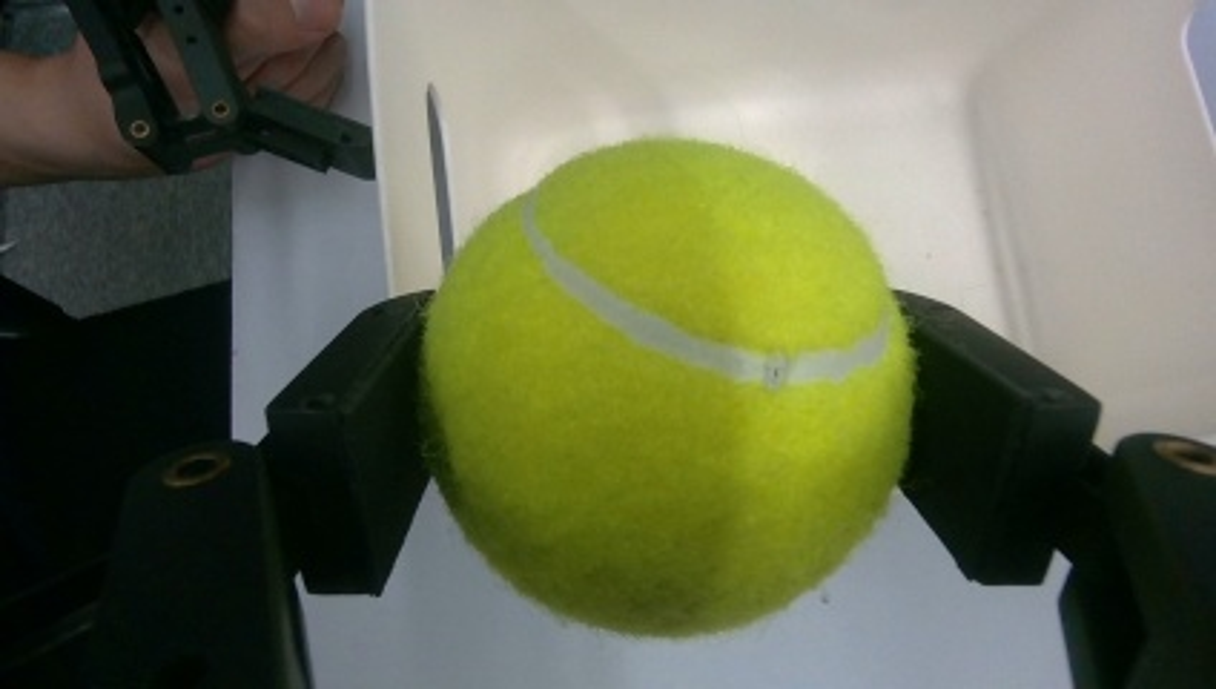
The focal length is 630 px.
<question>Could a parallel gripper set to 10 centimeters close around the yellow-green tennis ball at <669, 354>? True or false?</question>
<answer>True</answer>
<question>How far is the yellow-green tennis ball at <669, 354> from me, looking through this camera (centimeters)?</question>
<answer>Maybe 6.6 centimeters.</answer>
